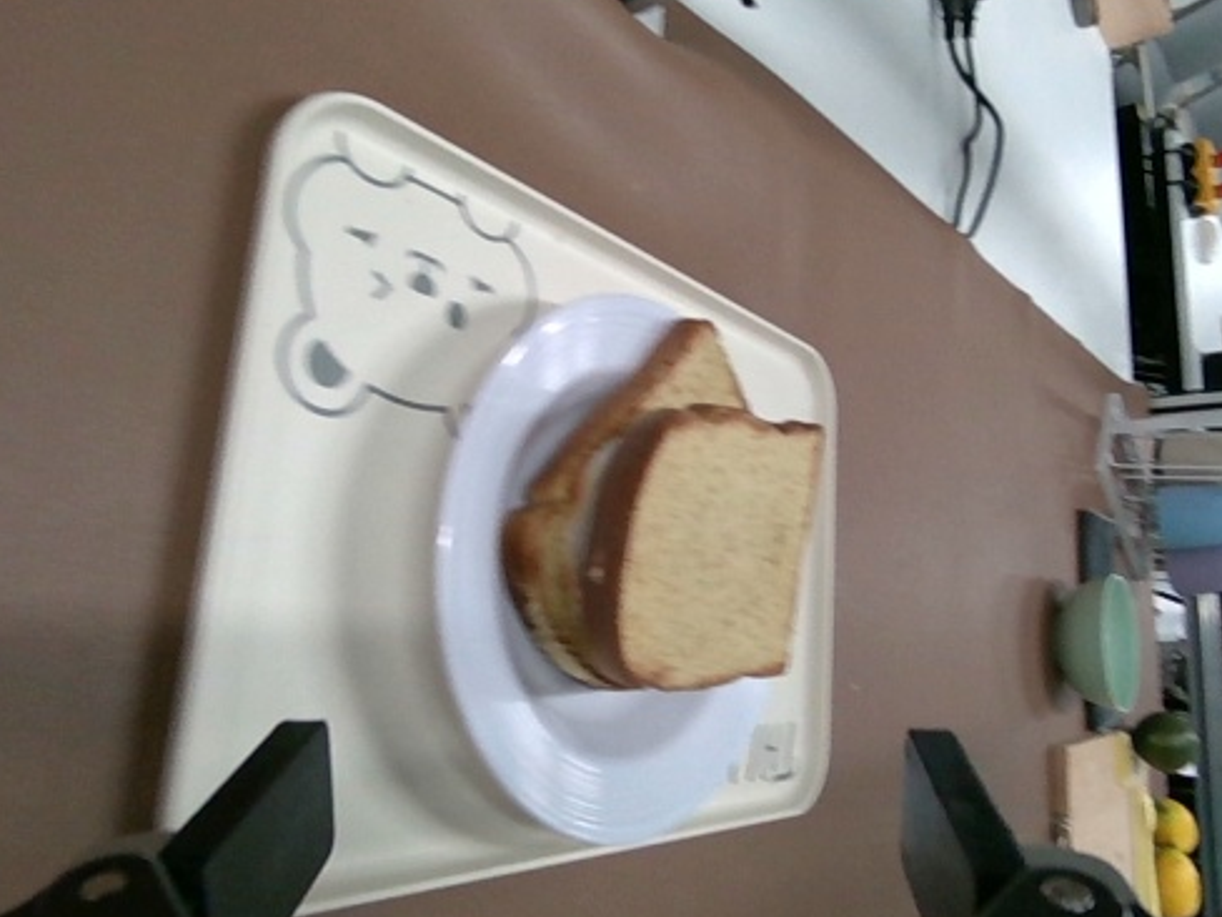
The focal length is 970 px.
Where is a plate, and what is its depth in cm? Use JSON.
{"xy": [609, 767], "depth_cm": 39.9}
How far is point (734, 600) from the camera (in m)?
0.392
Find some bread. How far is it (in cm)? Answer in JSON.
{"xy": [687, 372], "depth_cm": 41.9}
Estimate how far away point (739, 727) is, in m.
0.471
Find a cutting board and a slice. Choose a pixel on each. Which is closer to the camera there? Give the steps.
Cutting board: pixel (1100, 777), depth ≈ 101.2 cm
Slice: pixel (704, 504), depth ≈ 36.5 cm
Comparison: 36.5 < 101.2
Closer to the camera: slice
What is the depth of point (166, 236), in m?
0.293
